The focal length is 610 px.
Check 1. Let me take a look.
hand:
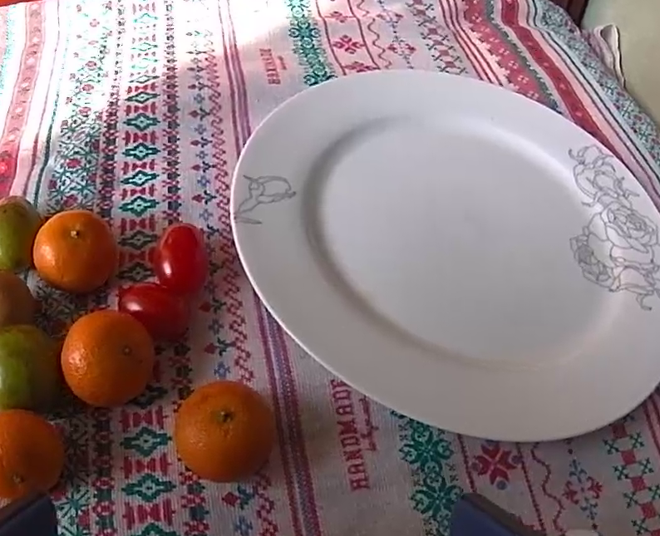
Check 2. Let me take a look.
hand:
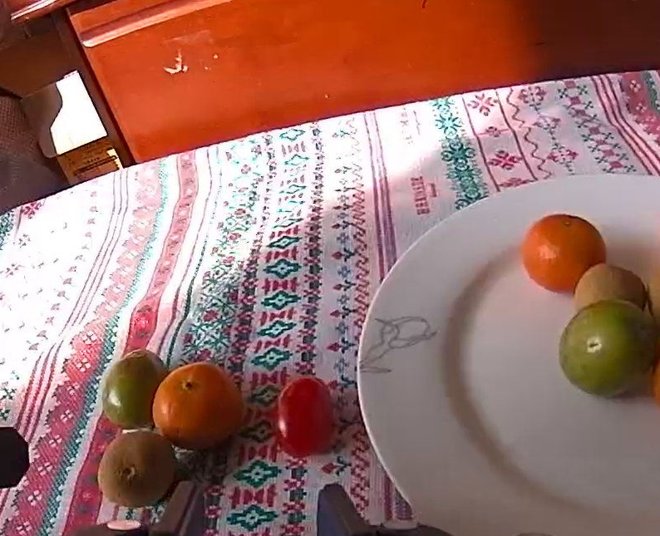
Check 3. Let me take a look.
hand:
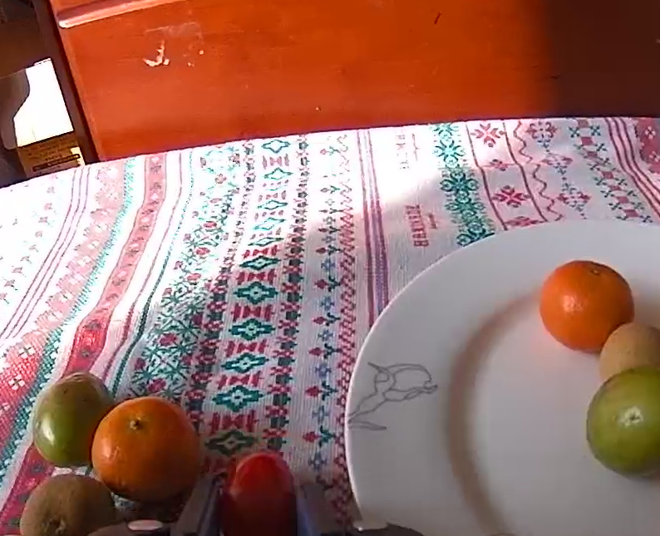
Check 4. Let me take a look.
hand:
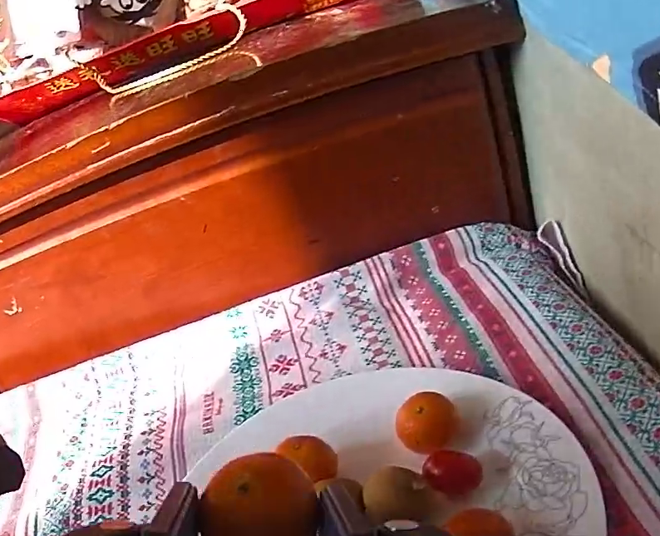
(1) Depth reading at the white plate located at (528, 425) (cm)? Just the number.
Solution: 27.2
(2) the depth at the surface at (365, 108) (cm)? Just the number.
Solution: 39.0
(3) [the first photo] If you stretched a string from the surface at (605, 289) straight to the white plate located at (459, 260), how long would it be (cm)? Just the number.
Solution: 6.9
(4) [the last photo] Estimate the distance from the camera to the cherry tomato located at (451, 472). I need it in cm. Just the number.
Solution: 25.4
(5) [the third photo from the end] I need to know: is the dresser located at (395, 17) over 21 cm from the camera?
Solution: Yes.
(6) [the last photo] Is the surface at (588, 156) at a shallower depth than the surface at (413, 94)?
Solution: Yes.
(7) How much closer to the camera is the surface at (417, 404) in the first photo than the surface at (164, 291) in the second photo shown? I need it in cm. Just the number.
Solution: 10.0
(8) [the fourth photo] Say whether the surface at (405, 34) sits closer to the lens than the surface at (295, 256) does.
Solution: Yes.
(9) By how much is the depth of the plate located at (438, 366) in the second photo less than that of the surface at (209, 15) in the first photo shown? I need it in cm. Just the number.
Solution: 14.6
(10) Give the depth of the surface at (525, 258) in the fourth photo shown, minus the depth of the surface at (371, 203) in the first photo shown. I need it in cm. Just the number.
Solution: 12.8
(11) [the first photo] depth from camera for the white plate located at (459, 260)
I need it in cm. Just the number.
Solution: 25.6
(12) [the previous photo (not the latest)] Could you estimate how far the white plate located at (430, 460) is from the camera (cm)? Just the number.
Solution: 16.4
